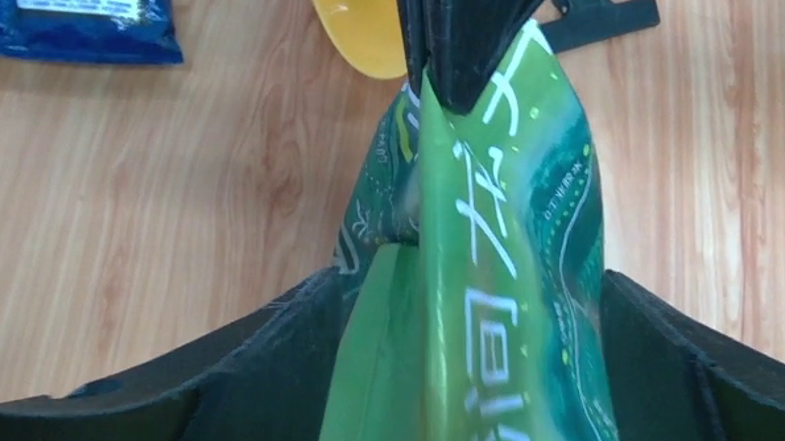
Q: If the gripper was sweeping leftward in the camera view to line up with the black clip and stopped now, which describes its error, stopped short or overshot?
A: overshot
Q: To approach the black clip from its side facing toward the gripper, should you come in from the right or left, in the camera's view?
A: left
